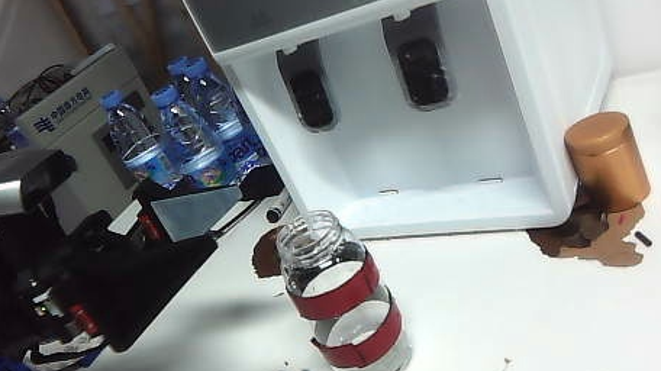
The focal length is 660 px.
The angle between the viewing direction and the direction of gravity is 64 deg.
